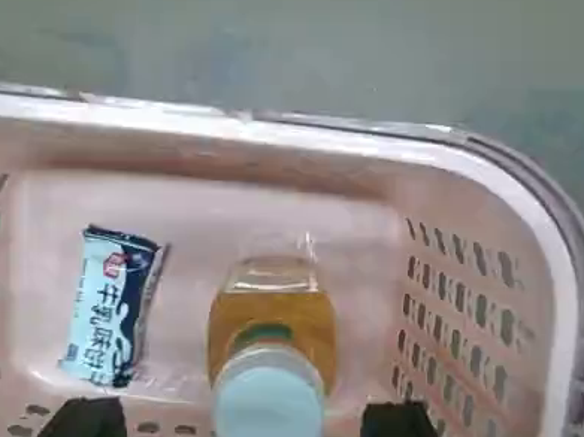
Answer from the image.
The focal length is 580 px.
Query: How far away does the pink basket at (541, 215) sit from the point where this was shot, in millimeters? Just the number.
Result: 180
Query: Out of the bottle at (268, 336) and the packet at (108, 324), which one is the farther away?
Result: packet
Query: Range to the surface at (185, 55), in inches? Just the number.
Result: 13.5
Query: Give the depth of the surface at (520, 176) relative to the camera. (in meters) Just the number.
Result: 0.181
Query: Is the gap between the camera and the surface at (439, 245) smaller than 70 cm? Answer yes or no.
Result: yes
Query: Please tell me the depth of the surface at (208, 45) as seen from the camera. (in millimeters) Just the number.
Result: 342
